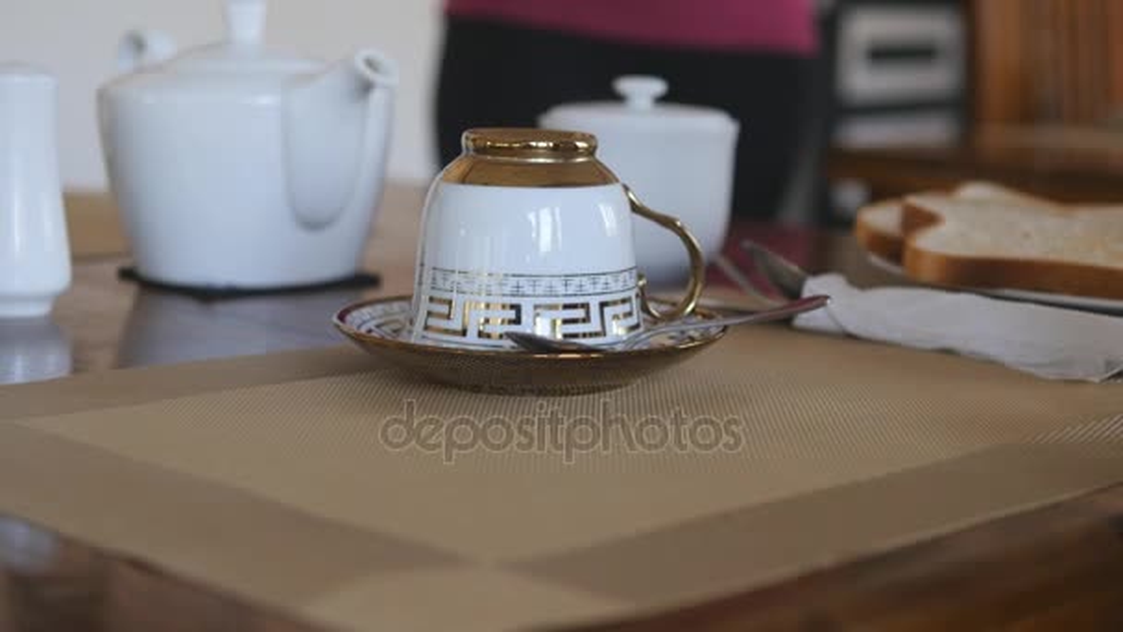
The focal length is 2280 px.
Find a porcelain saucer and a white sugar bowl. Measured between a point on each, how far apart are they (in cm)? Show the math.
Porcelain saucer: at (512, 363), depth ≈ 82.8 cm
White sugar bowl: at (664, 165), depth ≈ 108.3 cm
Offset across the image ≈ 11.1 cm
Depth offset = 108.3 − 82.8 = 25.5 cm
Total distance = √(offset across the image² + depth offset²) = √(11.1² + 25.5²) = 27.8 cm
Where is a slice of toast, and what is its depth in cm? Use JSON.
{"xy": [891, 218], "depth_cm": 118.7}
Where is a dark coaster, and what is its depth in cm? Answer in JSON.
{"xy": [252, 292], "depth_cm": 107.6}
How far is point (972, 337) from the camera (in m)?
0.943
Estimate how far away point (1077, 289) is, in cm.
99.7
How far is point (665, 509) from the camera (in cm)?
73.6
